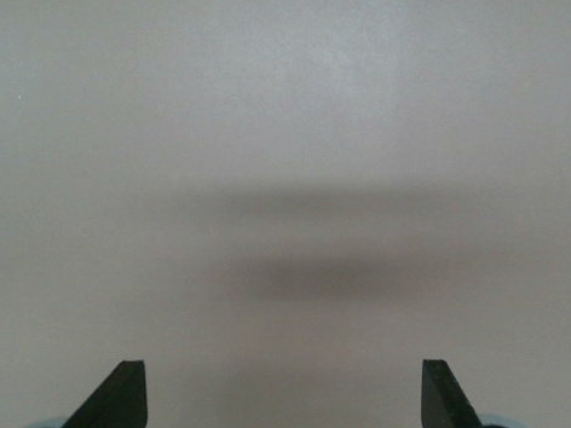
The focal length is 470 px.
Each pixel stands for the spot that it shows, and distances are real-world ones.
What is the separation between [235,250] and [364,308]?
5.88 inches

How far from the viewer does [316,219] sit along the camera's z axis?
48.2 cm

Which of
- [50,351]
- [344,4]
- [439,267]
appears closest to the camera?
[344,4]

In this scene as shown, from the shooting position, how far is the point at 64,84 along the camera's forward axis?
0.481m

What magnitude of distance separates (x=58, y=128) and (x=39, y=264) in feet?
0.487

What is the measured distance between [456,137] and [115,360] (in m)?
0.437

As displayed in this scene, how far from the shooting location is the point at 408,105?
17.76 inches

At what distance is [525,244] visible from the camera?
18.37 inches

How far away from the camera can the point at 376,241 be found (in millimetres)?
481

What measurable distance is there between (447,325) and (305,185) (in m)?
0.211

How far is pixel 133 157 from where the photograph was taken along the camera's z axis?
0.489m

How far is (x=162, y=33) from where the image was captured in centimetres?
46.1

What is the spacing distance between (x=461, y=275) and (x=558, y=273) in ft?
0.328

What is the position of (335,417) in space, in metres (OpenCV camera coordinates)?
(0.056, 0.225, 0.524)

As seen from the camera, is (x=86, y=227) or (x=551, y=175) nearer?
(x=551, y=175)

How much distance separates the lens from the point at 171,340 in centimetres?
52.5

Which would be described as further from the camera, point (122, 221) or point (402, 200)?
point (122, 221)

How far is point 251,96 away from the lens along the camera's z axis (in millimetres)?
465

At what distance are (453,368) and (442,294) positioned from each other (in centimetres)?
8.5

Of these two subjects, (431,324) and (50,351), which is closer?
(431,324)

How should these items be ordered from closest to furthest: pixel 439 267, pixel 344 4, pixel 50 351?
pixel 344 4 < pixel 439 267 < pixel 50 351

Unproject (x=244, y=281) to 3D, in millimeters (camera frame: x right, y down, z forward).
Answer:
(-42, 71, 503)

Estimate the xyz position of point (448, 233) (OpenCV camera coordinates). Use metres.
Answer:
(0.167, 0.020, 0.472)
